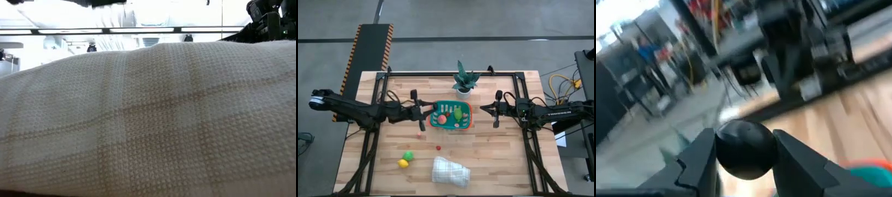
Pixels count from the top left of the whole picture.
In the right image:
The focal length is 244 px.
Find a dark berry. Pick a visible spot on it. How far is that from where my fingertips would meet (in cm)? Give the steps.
Where the fingertips would meet: at (743, 140), depth ≈ 11.0 cm
Dark berry: at (743, 150), depth ≈ 9.5 cm
Ahead = object depth - fingertip depth = 9.5 - 11.0 = -1.5 cm
Right of the fingertips ≈ -0.1 cm
Down from the fingertips ≈ 0.2 cm
Total distance = √(ahead² + right² + down²) = √((-1.5)² + (-0.1)² + 0.2²) = 1.5 cm
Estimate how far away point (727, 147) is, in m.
0.097
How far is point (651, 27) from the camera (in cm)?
407.3
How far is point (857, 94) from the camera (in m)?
0.566
